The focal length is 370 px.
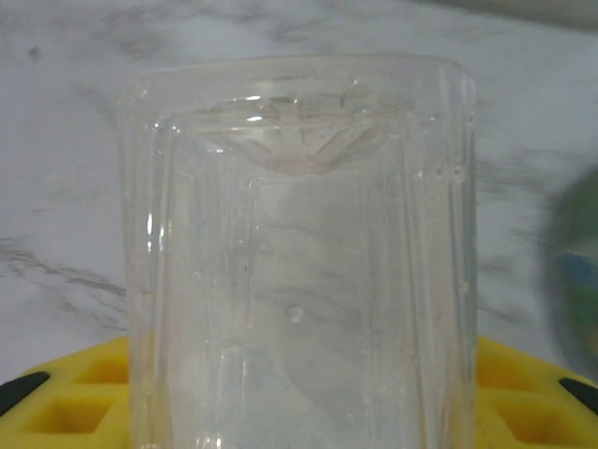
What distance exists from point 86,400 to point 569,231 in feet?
0.996

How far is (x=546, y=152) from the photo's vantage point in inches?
11.73

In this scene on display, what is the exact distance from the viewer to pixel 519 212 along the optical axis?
0.912 feet

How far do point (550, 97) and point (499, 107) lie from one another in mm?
58

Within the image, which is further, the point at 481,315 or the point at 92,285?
the point at 481,315

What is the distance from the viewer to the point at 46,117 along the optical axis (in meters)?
0.216

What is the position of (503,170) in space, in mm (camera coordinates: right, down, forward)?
(160, -41, 284)

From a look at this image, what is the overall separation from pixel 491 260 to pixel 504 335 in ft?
0.171

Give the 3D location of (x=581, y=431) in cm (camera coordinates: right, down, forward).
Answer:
(4.0, 3.0, 5.2)

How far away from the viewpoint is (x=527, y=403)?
0.188 ft

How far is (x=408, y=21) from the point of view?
29.6 centimetres

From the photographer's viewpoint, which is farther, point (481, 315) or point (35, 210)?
point (481, 315)

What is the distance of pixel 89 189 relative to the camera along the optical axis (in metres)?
0.213

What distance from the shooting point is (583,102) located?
321 mm

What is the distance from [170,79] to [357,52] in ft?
0.461

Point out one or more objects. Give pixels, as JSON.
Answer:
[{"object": "clear bottle", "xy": [299, 281]}]

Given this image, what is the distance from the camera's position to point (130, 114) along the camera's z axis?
0.732 feet

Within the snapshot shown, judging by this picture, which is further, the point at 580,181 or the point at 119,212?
the point at 580,181
